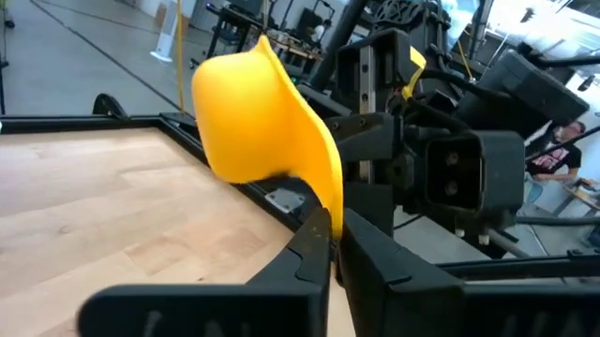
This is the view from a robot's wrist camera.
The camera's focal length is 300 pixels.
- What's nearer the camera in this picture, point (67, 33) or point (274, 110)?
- Point (274, 110) is the nearer one.
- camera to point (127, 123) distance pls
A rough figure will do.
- 21 inches, roughly.
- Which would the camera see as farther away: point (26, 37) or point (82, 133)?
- The farther one is point (26, 37).
